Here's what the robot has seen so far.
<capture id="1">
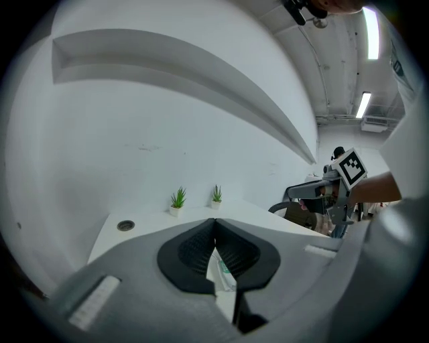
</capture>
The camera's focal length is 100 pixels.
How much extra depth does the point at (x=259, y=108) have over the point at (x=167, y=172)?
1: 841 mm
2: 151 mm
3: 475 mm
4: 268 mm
4: 268 mm
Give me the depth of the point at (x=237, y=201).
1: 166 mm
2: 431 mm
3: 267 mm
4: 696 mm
4: 696 mm
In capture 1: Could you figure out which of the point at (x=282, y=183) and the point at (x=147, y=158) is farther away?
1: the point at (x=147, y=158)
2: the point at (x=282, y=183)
2: the point at (x=282, y=183)
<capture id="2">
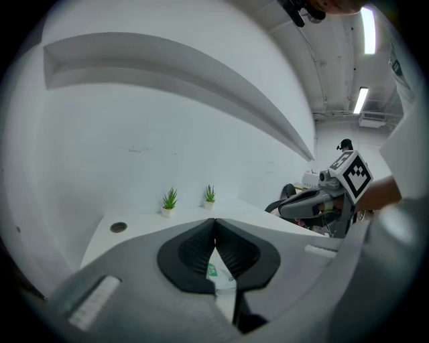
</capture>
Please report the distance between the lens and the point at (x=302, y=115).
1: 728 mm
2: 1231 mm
2: 1231 mm
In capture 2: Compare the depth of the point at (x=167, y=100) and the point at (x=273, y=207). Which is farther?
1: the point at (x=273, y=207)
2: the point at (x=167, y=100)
1: the point at (x=273, y=207)
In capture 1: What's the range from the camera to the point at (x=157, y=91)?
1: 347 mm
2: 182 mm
1: 347 mm
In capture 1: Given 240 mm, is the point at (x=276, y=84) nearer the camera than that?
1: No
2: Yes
1: No
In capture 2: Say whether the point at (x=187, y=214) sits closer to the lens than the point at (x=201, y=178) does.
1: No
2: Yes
2: Yes
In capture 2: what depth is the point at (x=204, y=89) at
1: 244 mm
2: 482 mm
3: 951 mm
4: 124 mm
2: 482 mm
